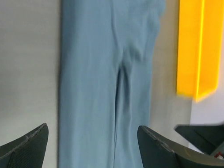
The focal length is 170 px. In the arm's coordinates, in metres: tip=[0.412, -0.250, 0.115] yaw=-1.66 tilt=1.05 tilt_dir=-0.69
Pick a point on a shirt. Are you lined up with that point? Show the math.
Shirt: pixel (102, 111)
Going straight down, the gripper lands at: (39, 117)
Gap right in the picture ≈ 0.113 m
Gap up in the picture ≈ 0.000 m
Picture right, in the arm's axes = (cos(yaw), sin(yaw)) = (cos(-1.66), sin(-1.66)) = (-0.089, -0.996)
Picture up, in the arm's axes = (-sin(yaw), cos(yaw)) = (0.996, -0.089)
Move = gap right × picture right + gap up × picture up = 0.113 × (-0.089, -0.996) + 0.000 × (0.996, -0.089) = (-0.010, -0.113) m
New position = tip + move = (0.412, -0.250) + (-0.010, -0.113) = (0.402, -0.363) m
Distance to move = √((-0.010)² + (-0.113)²) = 0.113 m
Lined up (within 0.02 m)? 0.113 ≥ 0.02, so no
